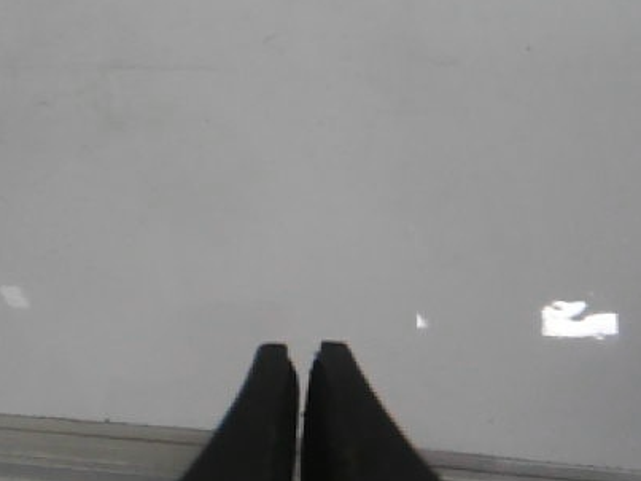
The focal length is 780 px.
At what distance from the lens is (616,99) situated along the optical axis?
0.165 metres

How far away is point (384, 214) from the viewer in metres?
0.168

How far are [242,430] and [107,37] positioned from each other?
114 mm

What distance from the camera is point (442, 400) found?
0.555 feet

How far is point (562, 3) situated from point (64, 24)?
0.360 feet

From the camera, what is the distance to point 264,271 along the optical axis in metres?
0.171

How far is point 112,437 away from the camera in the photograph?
17.4cm

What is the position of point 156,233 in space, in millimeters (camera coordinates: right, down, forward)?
(-36, -2, 173)

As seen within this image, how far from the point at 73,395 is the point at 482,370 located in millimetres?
88

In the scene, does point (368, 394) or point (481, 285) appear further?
point (481, 285)

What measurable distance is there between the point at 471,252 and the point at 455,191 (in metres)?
0.013

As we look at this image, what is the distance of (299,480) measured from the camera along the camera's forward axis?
114 millimetres

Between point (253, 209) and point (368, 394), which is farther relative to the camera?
point (253, 209)

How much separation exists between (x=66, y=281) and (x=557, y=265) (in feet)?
0.349

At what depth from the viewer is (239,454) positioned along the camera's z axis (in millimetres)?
84

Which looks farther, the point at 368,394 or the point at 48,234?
the point at 48,234

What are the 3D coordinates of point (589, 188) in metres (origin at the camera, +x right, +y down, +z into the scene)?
(0.056, -0.011, 0.164)

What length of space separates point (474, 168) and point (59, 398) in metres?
0.103

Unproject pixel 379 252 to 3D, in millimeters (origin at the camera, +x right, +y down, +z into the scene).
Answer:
(13, 2, 168)

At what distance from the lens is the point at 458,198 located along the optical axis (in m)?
0.167

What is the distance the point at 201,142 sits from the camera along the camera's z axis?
172 millimetres
